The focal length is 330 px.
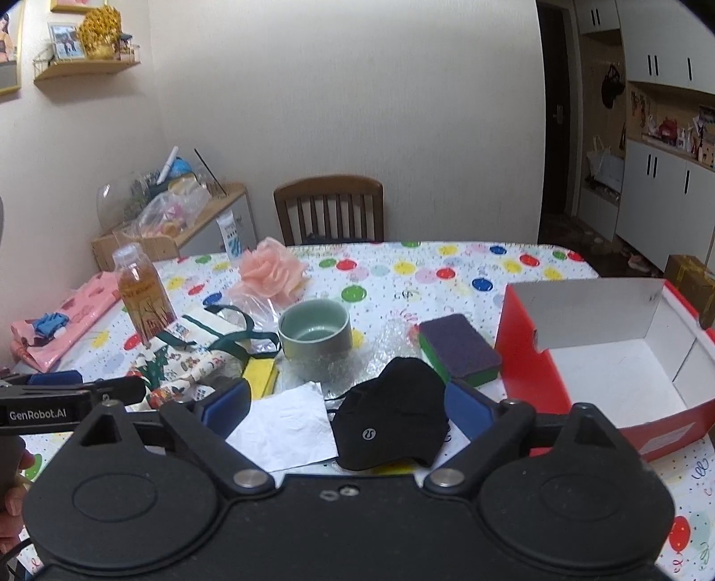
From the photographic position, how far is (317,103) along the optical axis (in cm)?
110.6

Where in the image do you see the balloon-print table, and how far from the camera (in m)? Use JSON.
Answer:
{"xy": [447, 268], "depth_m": 0.600}

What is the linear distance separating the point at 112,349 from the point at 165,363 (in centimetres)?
22.7

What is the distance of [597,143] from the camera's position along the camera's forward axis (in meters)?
2.088

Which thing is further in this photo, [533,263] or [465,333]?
[533,263]

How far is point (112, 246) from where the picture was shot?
79.0 cm

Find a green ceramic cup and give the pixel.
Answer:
(315, 333)

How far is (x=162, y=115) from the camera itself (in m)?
1.112

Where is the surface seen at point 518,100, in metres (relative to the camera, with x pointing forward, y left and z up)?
(1.019, -0.668, 0.812)

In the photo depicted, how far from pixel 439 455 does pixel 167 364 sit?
34.4 cm

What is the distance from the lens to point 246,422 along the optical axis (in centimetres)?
33.2

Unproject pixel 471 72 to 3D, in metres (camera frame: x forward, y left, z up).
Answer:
(0.986, -0.463, 0.887)

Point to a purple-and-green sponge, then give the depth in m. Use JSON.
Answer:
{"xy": [458, 349], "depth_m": 0.384}

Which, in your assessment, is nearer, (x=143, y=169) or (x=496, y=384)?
(x=496, y=384)

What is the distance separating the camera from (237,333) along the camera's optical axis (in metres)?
0.406

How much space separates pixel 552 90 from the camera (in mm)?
2088

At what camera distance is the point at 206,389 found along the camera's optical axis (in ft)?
1.188

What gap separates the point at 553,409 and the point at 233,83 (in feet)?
4.671

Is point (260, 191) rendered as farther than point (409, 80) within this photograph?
Yes

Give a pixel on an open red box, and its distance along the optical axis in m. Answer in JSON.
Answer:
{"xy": [527, 353], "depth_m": 0.290}

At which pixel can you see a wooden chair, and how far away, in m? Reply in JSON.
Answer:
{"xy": [330, 210], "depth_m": 1.347}

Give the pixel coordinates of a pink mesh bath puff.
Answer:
(271,273)

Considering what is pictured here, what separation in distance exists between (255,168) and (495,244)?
40.03 inches
